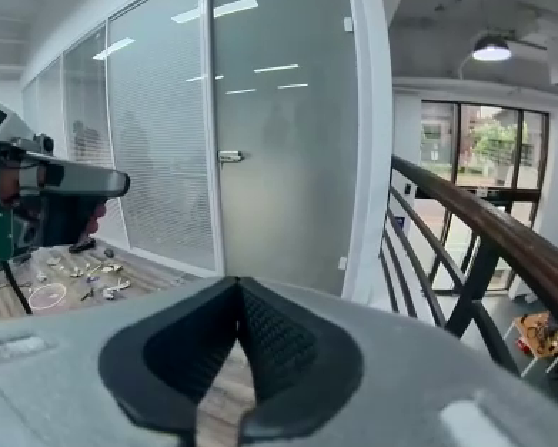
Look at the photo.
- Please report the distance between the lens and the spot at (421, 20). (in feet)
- About 7.8 ft
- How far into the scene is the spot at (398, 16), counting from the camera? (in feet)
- About 8.0 ft
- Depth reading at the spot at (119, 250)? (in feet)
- About 6.4 ft
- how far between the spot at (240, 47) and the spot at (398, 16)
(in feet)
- About 11.8 ft
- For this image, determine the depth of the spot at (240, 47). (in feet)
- About 3.3 ft
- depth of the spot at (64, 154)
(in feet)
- About 5.9 ft
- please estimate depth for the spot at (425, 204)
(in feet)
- About 13.9 ft
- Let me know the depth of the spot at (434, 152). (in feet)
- About 12.9 ft
